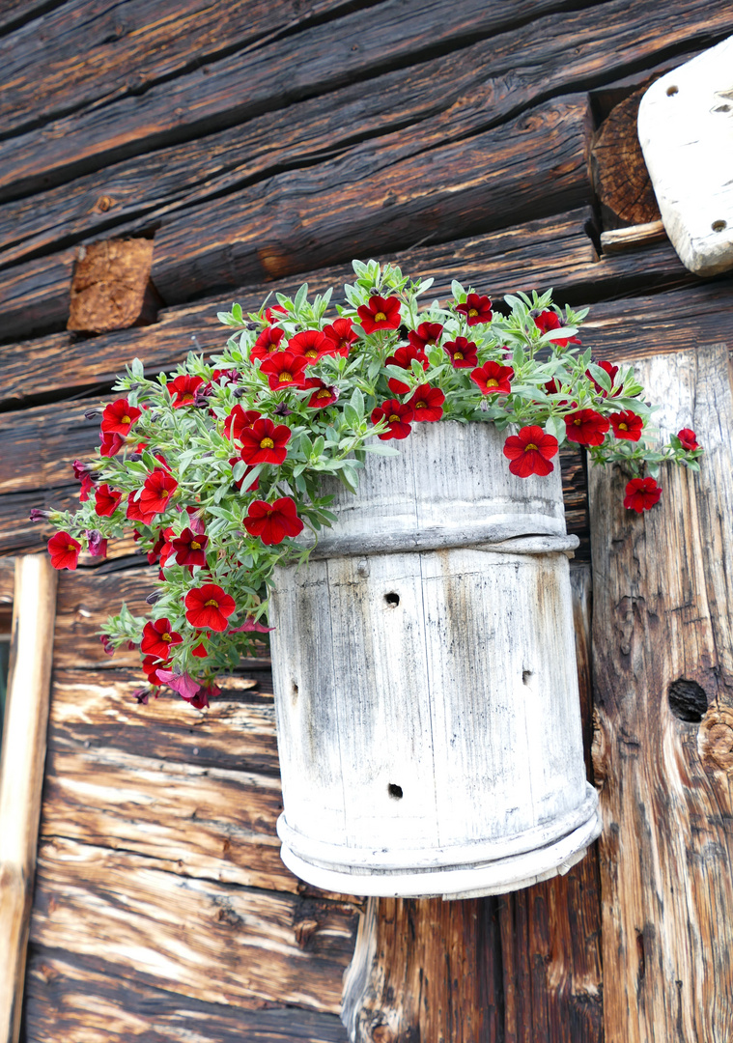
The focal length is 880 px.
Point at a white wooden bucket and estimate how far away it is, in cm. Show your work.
Location: (434, 680)
Edge pixels: (421, 893), (446, 421)
Apparent span = √((446 − 421)² + (893 − 421)²) = 473 px
Physical span ≈ 28.3 cm
Depth = focal length × physical span / apparent span = 880 × 28.3 / 473 = 52.7 cm
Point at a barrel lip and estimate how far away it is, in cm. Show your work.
Location: (436, 853)
Edge pixels: (290, 850), (597, 809)
Apparent span = √((597 − 290)² + (850 − 809)²) = 310 px
Physical span ≈ 18.5 cm
Depth = focal length × physical span / apparent span = 880 × 18.5 / 310 = 52.5 cm
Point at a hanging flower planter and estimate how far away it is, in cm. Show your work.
Location: (380, 569)
Edge pixels: (302, 287), (474, 891)
Apparent span = √((474 − 302)² + (891 − 287)²) = 628 px
Physical span ≈ 37.7 cm
Depth = focal length × physical span / apparent span = 880 × 37.7 / 628 = 52.8 cm
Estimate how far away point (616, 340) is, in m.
0.686
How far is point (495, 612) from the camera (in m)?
0.530
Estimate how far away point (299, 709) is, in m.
0.557
